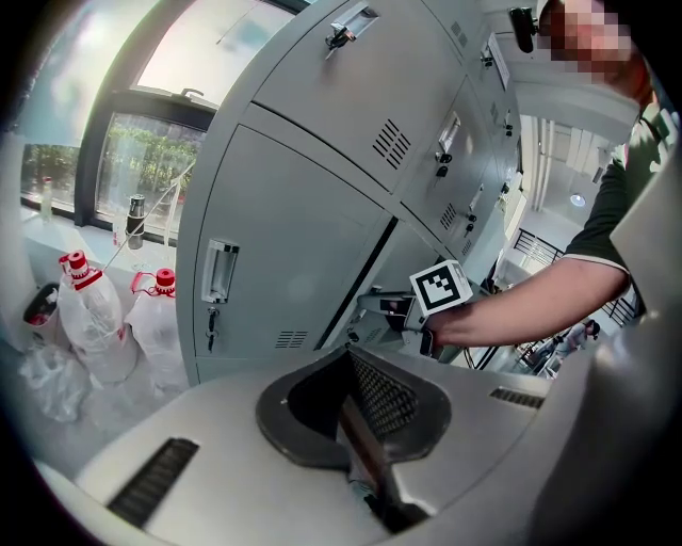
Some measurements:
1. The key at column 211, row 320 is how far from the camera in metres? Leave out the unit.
0.215
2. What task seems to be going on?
Possibly opening or reaching into a locker
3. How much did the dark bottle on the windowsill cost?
Can't tell from the photo
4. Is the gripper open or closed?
Can't tell; its jaws aren't clearly visible
